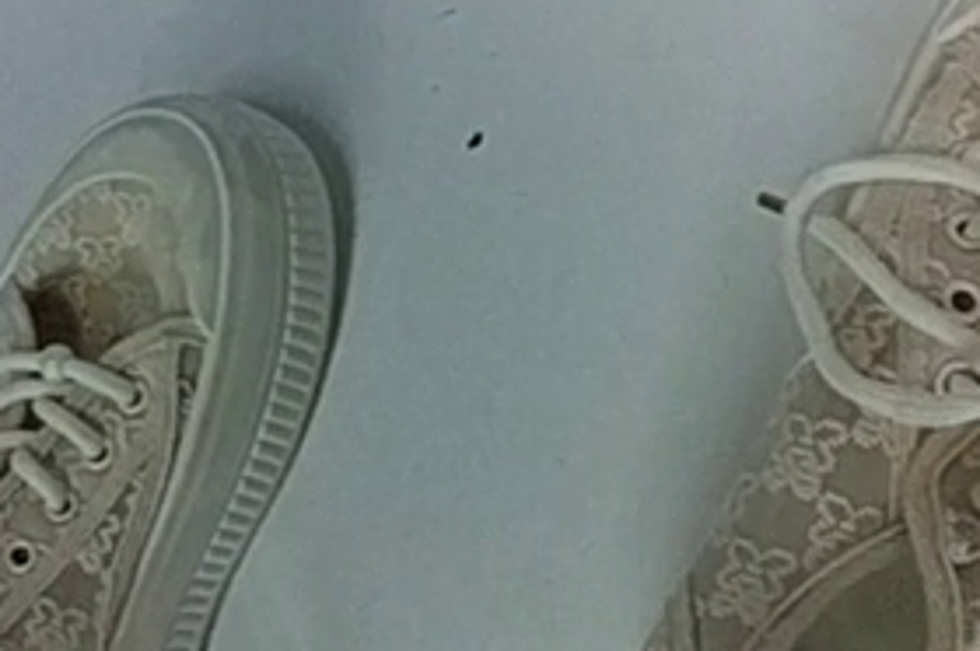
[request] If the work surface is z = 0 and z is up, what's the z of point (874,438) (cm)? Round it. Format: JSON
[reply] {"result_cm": 6}
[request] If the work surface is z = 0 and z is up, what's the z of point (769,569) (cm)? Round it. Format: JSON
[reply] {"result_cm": 6}
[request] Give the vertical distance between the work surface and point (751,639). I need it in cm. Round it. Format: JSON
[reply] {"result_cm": 7}
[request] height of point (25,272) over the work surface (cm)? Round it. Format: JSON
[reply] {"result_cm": 5}
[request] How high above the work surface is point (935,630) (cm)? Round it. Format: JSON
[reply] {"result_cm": 6}
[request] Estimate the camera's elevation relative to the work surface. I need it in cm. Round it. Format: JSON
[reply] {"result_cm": 28}
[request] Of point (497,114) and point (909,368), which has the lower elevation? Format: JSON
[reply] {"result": "point (497,114)"}
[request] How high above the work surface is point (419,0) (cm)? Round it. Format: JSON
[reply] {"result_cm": 0}
